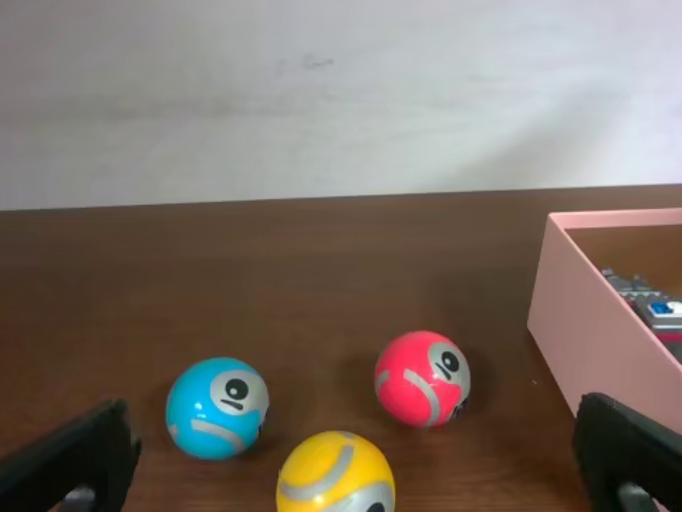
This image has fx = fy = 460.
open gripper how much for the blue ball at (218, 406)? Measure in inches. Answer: My estimate is 2.2 in.
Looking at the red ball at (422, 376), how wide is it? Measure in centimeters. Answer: About 5.6 cm across.
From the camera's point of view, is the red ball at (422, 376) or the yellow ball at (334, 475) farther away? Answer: The red ball, I'd say.
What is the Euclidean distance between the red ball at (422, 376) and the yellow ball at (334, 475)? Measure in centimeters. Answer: I'd say 8.2 cm.
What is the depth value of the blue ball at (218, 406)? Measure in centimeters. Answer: 25.0 cm, roughly.
